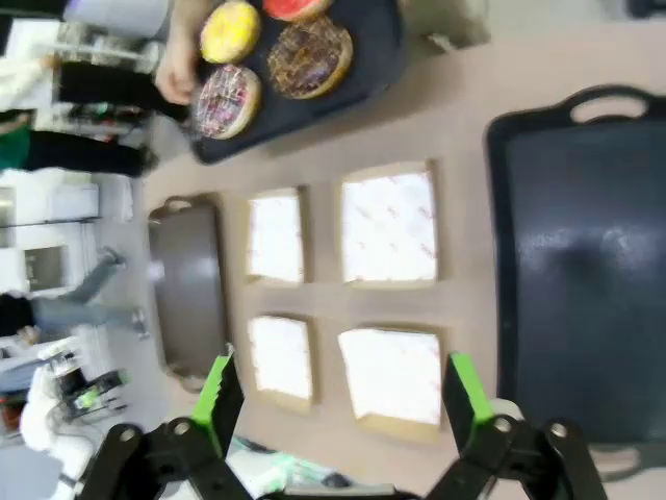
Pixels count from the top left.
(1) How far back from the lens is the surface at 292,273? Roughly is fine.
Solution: Depth: 0.56 m.
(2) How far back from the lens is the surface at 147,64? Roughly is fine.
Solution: Depth: 2.61 m.
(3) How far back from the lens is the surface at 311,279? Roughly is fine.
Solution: Depth: 0.55 m.
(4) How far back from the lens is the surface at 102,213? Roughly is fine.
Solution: Depth: 3.18 m.
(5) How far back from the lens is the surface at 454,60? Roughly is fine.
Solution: Depth: 0.39 m.
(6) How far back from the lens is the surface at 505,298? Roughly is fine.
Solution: Depth: 0.37 m.
